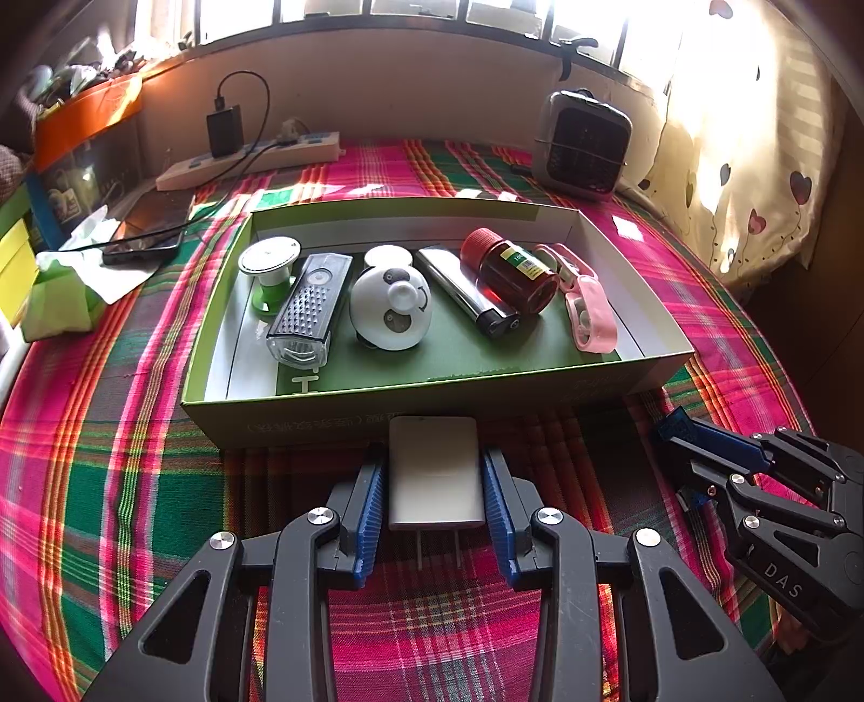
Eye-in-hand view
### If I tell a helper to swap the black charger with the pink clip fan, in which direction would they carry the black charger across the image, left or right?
right

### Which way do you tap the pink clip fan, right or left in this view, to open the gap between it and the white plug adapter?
right

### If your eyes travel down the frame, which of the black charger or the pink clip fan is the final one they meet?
the pink clip fan

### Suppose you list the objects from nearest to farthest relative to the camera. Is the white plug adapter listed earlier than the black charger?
yes

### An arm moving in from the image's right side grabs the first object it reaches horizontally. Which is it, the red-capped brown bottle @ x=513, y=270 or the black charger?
the red-capped brown bottle

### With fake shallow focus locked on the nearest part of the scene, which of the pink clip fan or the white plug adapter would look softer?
the pink clip fan

